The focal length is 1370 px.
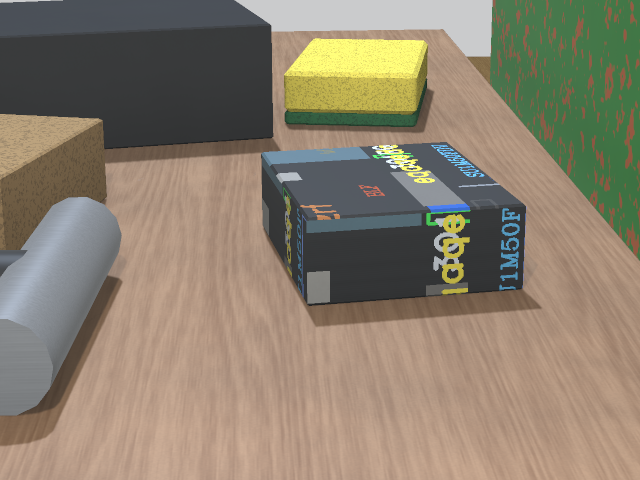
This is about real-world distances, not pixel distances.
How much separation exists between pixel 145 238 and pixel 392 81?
0.655 feet

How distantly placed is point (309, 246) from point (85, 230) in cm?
6.9

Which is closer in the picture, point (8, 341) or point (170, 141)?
point (8, 341)

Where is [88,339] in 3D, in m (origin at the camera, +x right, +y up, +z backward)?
(-0.067, -0.029, -0.398)

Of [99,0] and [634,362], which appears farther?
[99,0]

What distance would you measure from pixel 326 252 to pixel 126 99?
0.730 feet

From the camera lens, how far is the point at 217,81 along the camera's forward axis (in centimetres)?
62.0

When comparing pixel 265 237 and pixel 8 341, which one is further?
pixel 265 237

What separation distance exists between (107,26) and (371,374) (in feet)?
0.97

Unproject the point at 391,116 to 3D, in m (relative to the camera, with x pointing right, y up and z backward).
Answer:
(0.034, 0.059, -0.653)

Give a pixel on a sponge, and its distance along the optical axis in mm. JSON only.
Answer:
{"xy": [357, 83], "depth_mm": 650}

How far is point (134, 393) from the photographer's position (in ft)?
1.19

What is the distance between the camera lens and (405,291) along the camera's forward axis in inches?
16.84

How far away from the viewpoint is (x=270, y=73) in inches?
24.60

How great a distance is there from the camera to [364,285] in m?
0.42

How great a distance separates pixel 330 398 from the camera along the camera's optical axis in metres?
0.36

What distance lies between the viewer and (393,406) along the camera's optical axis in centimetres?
35.3

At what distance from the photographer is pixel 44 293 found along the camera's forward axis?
36.4 centimetres
